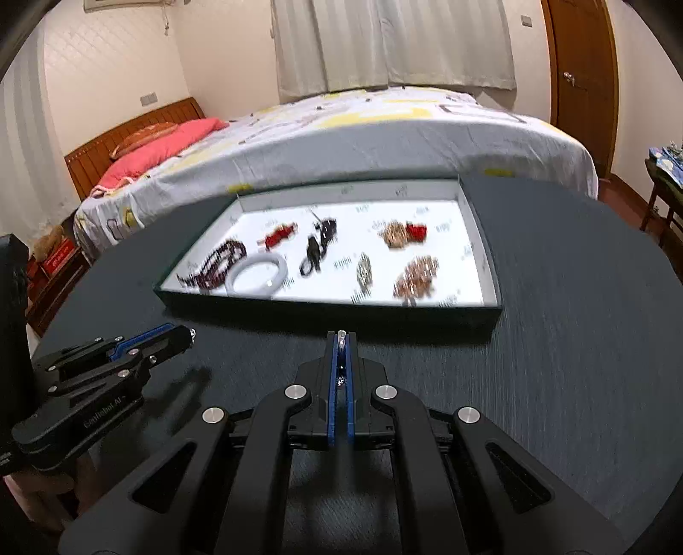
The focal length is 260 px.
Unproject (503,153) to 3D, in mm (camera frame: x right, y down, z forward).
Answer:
(318, -238, 404)

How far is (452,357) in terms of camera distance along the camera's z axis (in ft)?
0.55

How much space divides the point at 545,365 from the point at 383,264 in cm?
17.1

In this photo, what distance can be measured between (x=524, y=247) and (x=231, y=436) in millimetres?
300

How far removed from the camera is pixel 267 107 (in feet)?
5.61

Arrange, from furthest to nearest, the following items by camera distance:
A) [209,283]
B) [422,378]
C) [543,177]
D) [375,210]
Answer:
[543,177]
[375,210]
[209,283]
[422,378]

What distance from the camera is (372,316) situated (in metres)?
0.18

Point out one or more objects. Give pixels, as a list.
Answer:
- round table (576, 342)

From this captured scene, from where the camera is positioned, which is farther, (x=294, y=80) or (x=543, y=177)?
(x=294, y=80)

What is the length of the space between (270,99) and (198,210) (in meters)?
1.68

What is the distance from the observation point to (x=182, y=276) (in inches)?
11.02

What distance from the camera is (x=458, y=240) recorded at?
253mm

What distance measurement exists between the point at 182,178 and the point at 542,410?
844mm

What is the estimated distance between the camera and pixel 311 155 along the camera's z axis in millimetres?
506

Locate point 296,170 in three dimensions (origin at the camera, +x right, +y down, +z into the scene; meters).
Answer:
(-0.098, -0.223, 0.527)

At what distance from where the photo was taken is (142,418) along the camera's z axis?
0.515ft

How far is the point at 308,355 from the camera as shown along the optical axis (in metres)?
0.19
